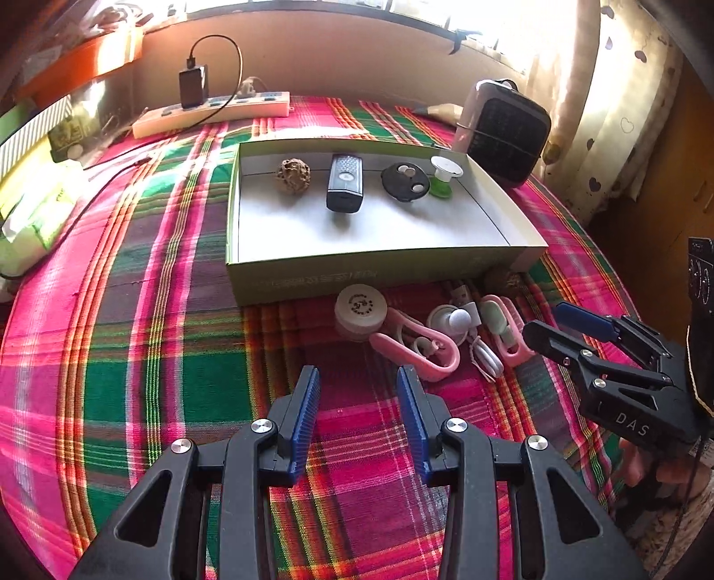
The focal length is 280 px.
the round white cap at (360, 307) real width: 2.6cm.
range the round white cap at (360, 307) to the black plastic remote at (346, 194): 9.6cm.
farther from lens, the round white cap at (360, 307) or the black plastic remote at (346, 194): The black plastic remote.
